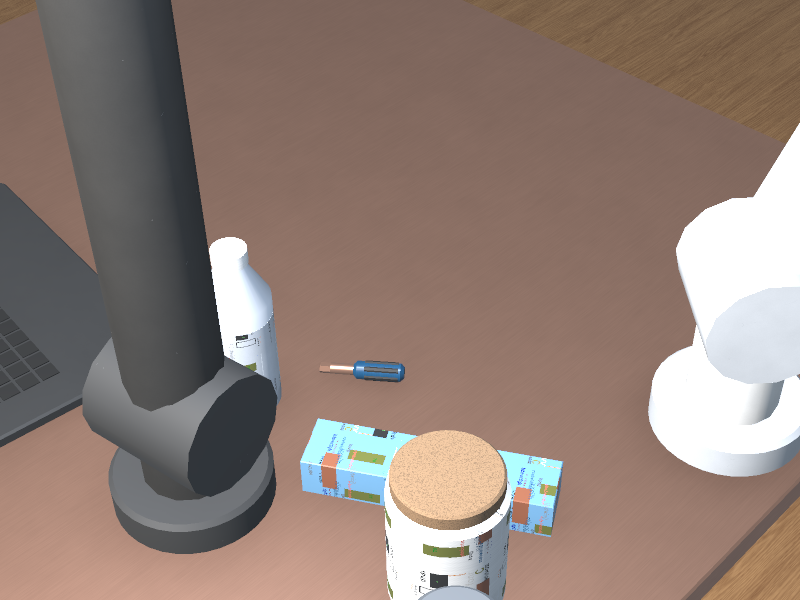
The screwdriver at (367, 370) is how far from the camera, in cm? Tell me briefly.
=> The screwdriver at (367, 370) sits 113.9 centimeters from the camera.
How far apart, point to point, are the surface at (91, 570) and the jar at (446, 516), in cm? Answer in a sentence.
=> The jar at (446, 516) lies at a distance from the surface at (91, 570) of about 30.5 centimeters.
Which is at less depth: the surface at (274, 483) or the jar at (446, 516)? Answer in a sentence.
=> Of the surface at (274, 483) and the jar at (446, 516), the shallower in depth is the jar at (446, 516).
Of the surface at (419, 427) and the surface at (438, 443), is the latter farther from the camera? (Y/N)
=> N
